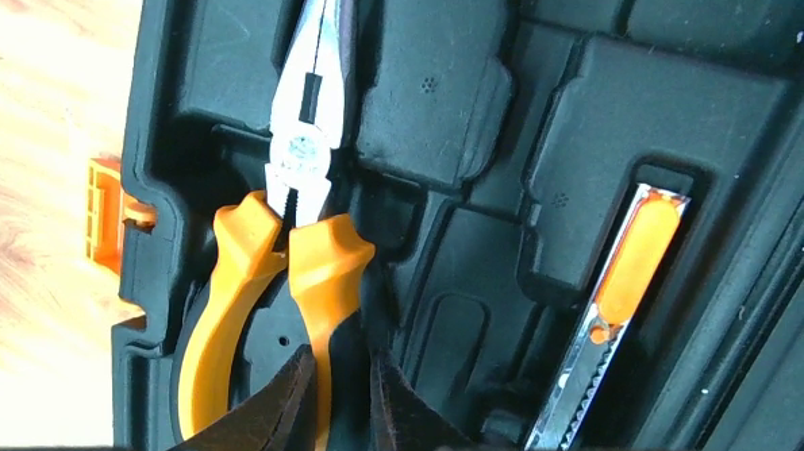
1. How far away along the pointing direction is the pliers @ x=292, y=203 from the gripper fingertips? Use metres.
Roughly 0.019m ahead of the tips.
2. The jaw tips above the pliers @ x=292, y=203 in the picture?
No.
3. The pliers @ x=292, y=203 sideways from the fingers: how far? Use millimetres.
Looks like 12mm to the left.
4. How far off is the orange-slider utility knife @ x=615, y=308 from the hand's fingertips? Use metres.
0.071m in a straight line.
